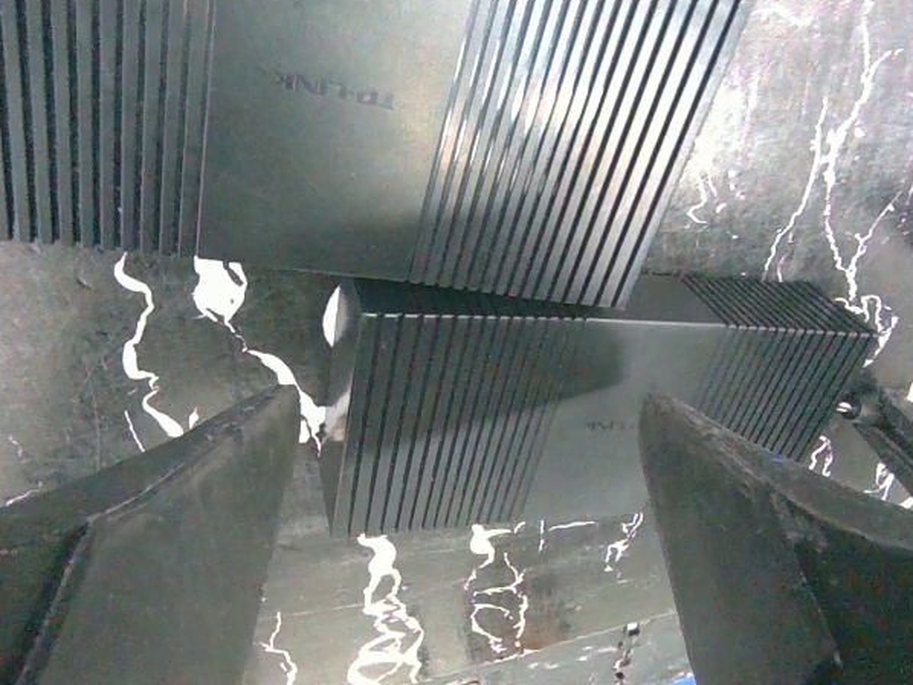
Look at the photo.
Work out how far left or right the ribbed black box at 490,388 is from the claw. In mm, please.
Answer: Right 6 mm.
